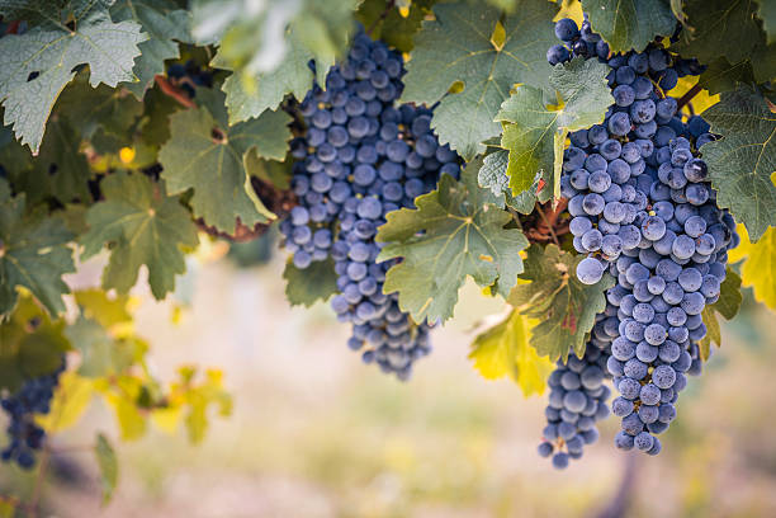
**Question:** How far back from the lens is pixel 372,141? A rough figure will do.
**Answer:** 54 centimetres

**Question:** Does the yellowing leaf at 511,354 appear closer to the camera than the bunch of grapes at 644,229 in this picture?
**Answer:** nope

**Question:** I want to know how far the green grape leaf at 449,246 is from the camera. A rough figure will do.
**Answer:** 50 centimetres

**Question:** For the shaded leaf at 552,121 and pixel 386,166, which is farther from the camera?
**Answer:** pixel 386,166

**Question:** Looking at this photo, what's the depth of pixel 694,245? A rough figure will do.
**Answer:** 43 centimetres

**Question:** How far are the green grape leaf at 449,246 and the bunch of grapes at 644,229 from each other? A rough figure will do.
**Answer:** 12 centimetres

**Question:** How far from the camera would you say pixel 596,226 is? A rough figure will do.
**Answer:** 44 centimetres

**Question:** Work out how far the shaded leaf at 552,121 is from the yellowing leaf at 511,354. A rough figure will do.
**Answer:** 19 centimetres

